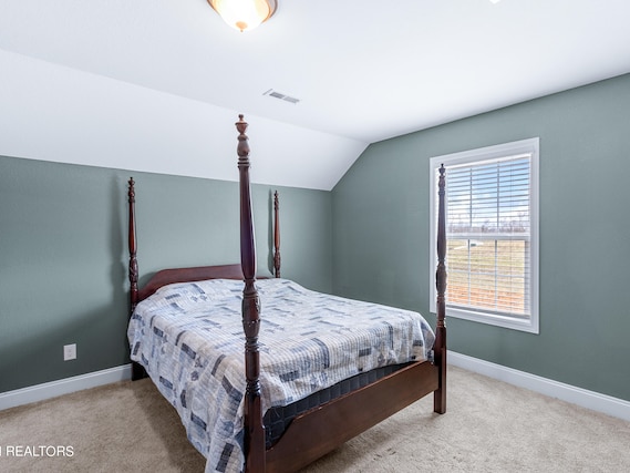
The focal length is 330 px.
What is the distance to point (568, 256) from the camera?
8.04ft

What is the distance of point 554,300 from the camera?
2.52 m

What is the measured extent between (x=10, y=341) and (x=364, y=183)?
3547 mm

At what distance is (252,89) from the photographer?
249 cm

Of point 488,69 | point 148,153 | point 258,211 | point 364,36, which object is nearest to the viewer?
point 364,36

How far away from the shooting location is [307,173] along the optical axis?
4.02 m

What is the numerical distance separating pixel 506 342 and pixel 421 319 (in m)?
1.07

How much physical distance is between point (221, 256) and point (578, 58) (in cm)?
336

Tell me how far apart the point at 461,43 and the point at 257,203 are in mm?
2621

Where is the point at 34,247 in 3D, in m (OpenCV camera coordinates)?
(-2.17, 0.09, 2.67)

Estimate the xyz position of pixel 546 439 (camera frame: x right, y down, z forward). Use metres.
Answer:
(1.44, 1.26, 1.99)

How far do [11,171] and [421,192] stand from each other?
11.5 ft

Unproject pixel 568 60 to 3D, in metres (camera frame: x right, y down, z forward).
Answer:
(1.61, -1.11, 2.03)

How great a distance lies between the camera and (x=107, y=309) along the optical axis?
2.98 meters

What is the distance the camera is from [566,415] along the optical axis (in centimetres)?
224

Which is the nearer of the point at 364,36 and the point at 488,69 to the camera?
the point at 364,36

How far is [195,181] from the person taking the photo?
342 centimetres

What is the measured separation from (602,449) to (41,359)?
12.9 ft

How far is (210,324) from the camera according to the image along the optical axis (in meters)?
2.23

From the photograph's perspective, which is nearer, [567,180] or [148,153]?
[567,180]

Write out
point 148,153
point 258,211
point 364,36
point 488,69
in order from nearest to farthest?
point 364,36 < point 488,69 < point 148,153 < point 258,211

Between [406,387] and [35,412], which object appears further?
[35,412]

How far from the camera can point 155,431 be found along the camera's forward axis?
2.19 meters
